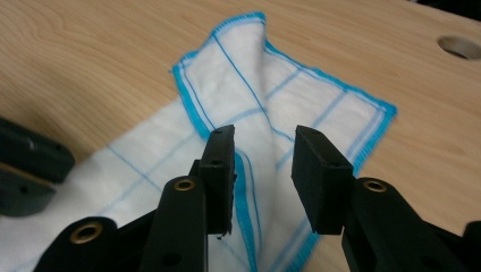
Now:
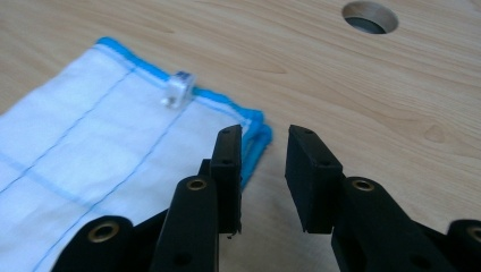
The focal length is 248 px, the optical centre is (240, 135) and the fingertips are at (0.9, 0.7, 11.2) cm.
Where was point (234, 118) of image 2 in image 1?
[372, 105]
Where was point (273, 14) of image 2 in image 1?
[382, 37]
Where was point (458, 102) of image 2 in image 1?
out of view
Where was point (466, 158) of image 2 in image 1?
out of view
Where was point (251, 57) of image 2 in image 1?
[369, 62]
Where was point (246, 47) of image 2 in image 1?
[365, 55]
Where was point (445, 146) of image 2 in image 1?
out of view
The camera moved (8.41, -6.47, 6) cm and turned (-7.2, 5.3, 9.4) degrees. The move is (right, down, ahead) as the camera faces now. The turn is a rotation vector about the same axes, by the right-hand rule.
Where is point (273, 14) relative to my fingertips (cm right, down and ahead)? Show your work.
In image 1: (382, 37)
Lens distortion: small
Corrected for the turn = (382, 37) rotated by (7.2, -5.3, -9.4) degrees = (341, -17)
Shift in x = 341 - 273 = 68 px
Pixels from centre = 341 - 240 = 101 px
Depth = (focal length * move right - pixels from centre * move ahead) / shift = (248 * 8.41 - 101 * 6) / 68 = (2085.68 - 606) / 68 = 1479.68 / 68 = 21.8 cm
Right of the camera ≈ 3.0 cm
Down from the camera ≈ -10.8 cm
Offset = (right, down, depth) - fingertips = (3.0, -10.8, 21.8) - (0.9, 0.7, 11.2) = (2.1, -11.5, 10.6) cm
Between the fingers? no
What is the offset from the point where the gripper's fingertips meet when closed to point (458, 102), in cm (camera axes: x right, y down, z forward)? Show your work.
In image 1: out of view, so can't triangulate
Estimated depth ≈ 17.1 cm
Right of the camera ≈ 15.3 cm
Down from the camera ≈ -2.3 cm
Offset = (right, down, depth) - fingertips = (15.3, -2.3, 17.1) - (0.9, 0.7, 11.2) = (14.4, -3.0, 5.9) cm
Between the fingers? no
